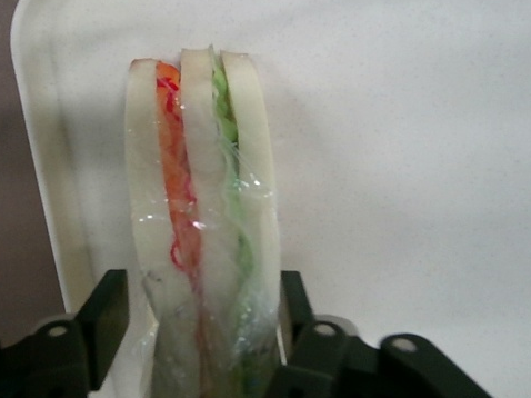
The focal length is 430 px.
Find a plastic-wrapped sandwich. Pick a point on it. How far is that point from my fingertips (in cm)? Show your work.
Where the fingertips would meet: pixel (205, 289), depth ≈ 16.3 cm
Plastic-wrapped sandwich: pixel (198, 148), depth ≈ 13.8 cm
Forward = object depth − fingertip depth = 13.8 − 16.3 = -2.5 cm
Right of the fingertips ≈ 0.0 cm
Down from the fingertips ≈ -5.3 cm
Total distance = √(forward² + right² + down²) = √((-2.5)² + 0.0² + (-5.3)²) = 5.9 cm
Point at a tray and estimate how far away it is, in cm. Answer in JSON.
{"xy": [420, 50], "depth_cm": 16.7}
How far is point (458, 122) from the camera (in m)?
0.17
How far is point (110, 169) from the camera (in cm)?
18.3
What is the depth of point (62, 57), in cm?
17.2
